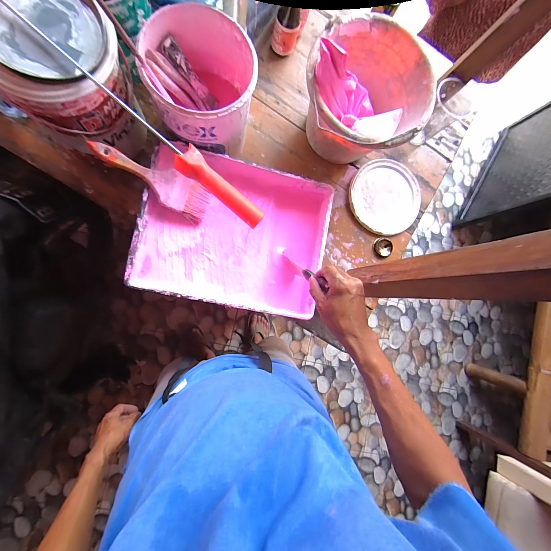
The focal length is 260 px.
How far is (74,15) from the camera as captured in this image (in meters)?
0.354

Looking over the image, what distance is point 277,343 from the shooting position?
75.4cm

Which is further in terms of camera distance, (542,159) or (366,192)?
(542,159)

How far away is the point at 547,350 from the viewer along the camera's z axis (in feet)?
4.105

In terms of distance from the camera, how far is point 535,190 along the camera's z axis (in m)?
1.228

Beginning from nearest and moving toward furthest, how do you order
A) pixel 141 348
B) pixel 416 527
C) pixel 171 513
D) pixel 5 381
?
1. pixel 171 513
2. pixel 416 527
3. pixel 5 381
4. pixel 141 348

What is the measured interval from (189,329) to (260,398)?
1022 millimetres

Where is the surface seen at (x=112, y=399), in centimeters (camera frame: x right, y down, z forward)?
(-76.6, 58.0, 115.6)

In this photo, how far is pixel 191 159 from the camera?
0.347m

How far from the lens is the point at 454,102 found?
0.722 m

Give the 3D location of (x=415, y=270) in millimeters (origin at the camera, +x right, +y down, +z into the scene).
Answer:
(166, -5, 321)

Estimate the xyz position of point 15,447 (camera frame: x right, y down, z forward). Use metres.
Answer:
(-0.833, 0.553, 0.772)

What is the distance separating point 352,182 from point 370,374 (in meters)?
0.468

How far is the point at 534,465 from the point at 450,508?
140.3 centimetres

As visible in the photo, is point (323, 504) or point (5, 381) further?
point (5, 381)

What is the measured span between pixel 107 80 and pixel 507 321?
2.229m

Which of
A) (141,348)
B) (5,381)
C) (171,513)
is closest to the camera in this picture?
(171,513)

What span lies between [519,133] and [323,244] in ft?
5.815

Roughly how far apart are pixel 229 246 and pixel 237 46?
34.7 centimetres

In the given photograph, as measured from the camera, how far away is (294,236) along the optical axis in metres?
0.583

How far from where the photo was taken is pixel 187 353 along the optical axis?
124.7cm

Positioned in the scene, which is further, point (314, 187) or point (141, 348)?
point (141, 348)

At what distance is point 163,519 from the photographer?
0.204 meters
